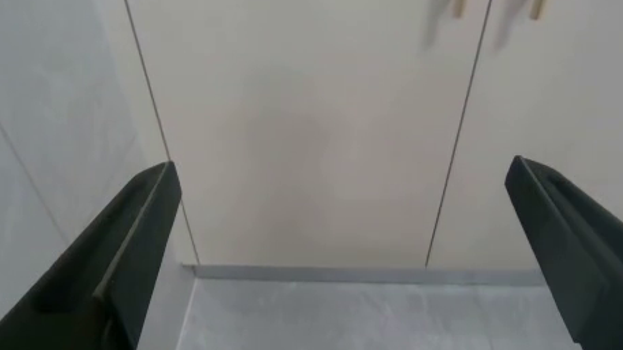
What's the depth to the cabinet doors at (314, 93)? No need to be exact. -> 0.53 metres
What is the distance between the camera and the surface at (233, 67)? No need to be exact. -> 0.51 metres
Tell me the distance from the viewpoint to the surface at (14, 104). No need to be exact. -> 0.36 metres
Does the surface at (385, 259) or the surface at (32, 274) sit farther from the camera? -> The surface at (385, 259)
